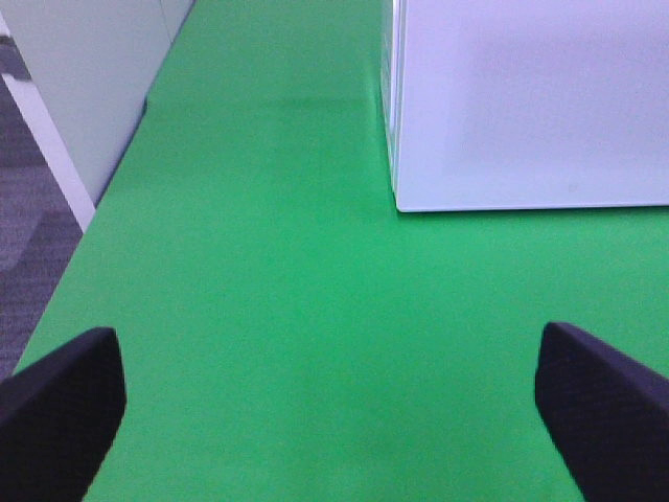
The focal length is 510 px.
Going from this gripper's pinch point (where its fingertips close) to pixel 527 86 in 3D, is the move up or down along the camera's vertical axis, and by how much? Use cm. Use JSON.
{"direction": "up", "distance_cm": 15.9}

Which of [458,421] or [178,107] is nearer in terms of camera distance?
[458,421]

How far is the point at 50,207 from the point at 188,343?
5.745 ft

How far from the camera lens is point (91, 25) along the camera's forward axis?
2.135 feet

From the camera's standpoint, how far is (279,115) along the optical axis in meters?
0.76

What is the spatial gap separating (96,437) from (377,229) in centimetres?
46.9

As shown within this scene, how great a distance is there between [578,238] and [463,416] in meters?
0.24

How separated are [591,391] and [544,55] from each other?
41.2 cm

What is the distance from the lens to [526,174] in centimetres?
53.0

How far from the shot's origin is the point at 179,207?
0.61 metres

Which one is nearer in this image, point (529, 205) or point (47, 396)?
point (47, 396)

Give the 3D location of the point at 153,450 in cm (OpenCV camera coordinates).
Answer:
(-13.6, 16.9, 39.6)

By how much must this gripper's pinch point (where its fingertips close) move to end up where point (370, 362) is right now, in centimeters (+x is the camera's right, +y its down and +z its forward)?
(3.3, 8.3, 32.1)

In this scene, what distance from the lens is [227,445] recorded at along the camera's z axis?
395 millimetres

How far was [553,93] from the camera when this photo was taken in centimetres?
47.0

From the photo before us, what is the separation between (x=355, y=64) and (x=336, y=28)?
0.16m

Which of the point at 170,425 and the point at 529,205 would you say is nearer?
the point at 170,425

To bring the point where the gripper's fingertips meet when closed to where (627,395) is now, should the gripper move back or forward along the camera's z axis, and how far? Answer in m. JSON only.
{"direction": "back", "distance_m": 0.031}

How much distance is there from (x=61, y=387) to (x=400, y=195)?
0.48 m

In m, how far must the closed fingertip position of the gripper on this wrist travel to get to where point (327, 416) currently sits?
0.31

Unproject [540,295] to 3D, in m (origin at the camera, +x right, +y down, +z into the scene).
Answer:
(0.194, 0.062, 0.483)

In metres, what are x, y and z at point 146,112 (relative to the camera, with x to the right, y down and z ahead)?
(-0.281, -0.176, 0.786)

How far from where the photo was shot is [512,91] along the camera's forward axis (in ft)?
1.54

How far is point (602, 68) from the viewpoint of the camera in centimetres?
45.3

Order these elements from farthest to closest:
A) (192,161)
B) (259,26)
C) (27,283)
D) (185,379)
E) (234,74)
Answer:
(27,283) > (259,26) > (234,74) > (192,161) > (185,379)

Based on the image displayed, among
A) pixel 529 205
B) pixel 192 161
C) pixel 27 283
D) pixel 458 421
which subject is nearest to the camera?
pixel 458 421

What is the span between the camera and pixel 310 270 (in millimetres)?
525
